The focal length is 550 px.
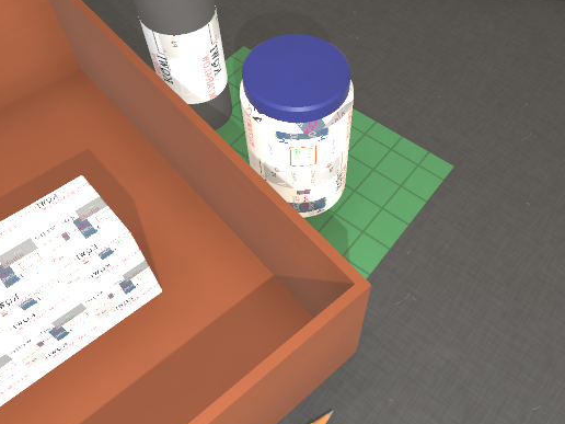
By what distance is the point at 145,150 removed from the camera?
0.520m

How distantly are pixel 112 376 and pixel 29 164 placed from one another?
0.709 feet

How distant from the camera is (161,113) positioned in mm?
432

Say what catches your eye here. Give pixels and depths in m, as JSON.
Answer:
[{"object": "jar", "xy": [298, 118], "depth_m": 0.371}]

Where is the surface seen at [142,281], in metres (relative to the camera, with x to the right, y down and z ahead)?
(-0.100, 0.050, 0.414)

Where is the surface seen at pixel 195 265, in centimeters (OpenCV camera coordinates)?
(-6.9, 4.3, 45.4)

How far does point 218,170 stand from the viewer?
399mm

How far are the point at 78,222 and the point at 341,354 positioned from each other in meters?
0.196

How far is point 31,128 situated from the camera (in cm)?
53.8

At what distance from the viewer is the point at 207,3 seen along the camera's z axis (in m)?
0.430

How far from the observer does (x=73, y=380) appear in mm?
409

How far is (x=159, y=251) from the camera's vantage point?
0.462 metres

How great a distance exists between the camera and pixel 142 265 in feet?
1.317
